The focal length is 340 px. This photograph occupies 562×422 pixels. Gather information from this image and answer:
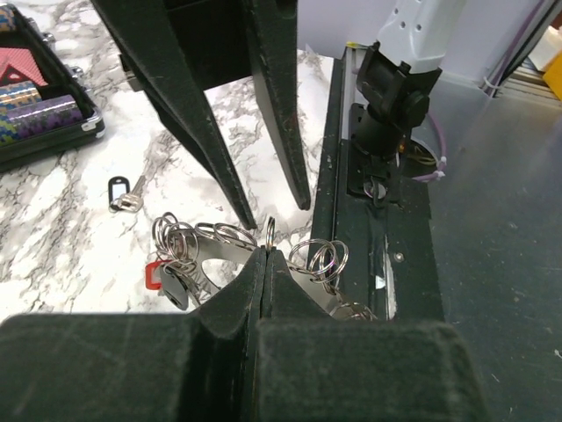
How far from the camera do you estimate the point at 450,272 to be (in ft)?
1.30

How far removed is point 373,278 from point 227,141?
0.842 ft

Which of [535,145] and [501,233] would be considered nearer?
[501,233]

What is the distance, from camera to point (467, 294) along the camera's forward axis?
38.2 centimetres

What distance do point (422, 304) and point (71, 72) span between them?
1.647 ft

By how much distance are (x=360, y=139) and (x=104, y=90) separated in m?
0.37

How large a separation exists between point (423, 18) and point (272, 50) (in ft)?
0.94

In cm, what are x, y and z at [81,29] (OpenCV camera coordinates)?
(-33.4, -30.6, 56.2)

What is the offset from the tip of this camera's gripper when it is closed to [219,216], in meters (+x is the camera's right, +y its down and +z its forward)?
(-0.065, -0.017, 0.239)

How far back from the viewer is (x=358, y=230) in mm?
414

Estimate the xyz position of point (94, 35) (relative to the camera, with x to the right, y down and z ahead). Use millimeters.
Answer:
(-310, -294, 558)

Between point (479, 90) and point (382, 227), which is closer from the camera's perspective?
point (382, 227)

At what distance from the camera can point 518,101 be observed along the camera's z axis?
0.68 metres

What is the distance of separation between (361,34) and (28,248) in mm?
656

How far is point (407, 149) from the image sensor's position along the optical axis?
0.51 metres

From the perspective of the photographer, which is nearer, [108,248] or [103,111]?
[108,248]

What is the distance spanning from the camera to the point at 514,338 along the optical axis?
360mm

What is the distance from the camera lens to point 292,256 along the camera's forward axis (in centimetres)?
37.4

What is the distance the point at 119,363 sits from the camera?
3.1 centimetres

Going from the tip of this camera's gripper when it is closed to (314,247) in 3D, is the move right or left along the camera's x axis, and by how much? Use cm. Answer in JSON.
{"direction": "right", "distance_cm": 4.2}

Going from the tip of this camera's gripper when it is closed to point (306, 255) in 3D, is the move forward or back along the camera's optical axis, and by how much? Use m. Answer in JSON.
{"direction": "forward", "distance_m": 0.230}

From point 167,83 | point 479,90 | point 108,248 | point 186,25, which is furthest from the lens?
point 479,90

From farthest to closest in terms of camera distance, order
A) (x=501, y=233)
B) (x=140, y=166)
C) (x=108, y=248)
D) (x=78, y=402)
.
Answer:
(x=501, y=233), (x=140, y=166), (x=108, y=248), (x=78, y=402)

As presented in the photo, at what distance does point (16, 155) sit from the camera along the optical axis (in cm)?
36.1

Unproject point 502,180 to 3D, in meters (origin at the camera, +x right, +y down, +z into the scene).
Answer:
(0.334, -0.052, 0.519)

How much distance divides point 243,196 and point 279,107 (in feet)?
0.13

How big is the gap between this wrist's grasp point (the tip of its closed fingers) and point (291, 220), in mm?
256
